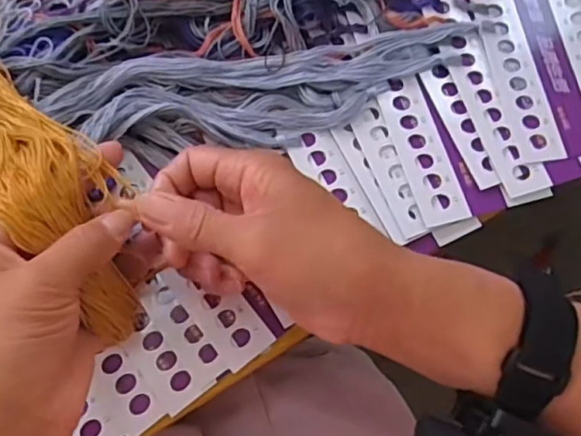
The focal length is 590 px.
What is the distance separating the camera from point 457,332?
0.27 meters

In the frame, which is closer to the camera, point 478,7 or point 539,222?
point 478,7

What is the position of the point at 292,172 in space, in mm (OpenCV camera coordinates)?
(0, -22, 282)

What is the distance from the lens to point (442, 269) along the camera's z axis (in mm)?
272

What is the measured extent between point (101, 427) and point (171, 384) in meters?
0.04

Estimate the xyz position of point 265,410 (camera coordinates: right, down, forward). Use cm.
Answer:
(-1.9, 13.3, 41.4)

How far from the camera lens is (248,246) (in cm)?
25.6

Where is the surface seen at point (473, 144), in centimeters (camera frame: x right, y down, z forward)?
(11.2, -4.6, 37.5)

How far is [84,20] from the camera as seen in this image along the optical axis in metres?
0.34

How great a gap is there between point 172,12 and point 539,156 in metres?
0.24

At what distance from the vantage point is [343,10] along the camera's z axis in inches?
15.19

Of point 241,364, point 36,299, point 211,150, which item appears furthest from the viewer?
point 241,364

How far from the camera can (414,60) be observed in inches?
14.97

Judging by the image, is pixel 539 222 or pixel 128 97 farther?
pixel 539 222

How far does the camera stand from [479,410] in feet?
0.93

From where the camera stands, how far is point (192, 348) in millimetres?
329

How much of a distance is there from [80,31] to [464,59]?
24.0 cm

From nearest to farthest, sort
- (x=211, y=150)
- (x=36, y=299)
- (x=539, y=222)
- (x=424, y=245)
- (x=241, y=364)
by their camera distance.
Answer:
(x=36, y=299), (x=211, y=150), (x=241, y=364), (x=424, y=245), (x=539, y=222)

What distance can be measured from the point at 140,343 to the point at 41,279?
0.10 metres

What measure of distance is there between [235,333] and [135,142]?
0.13m

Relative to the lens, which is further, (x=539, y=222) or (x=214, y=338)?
(x=539, y=222)

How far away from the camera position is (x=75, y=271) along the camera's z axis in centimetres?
24.9

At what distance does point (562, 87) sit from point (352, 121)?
5.56 inches
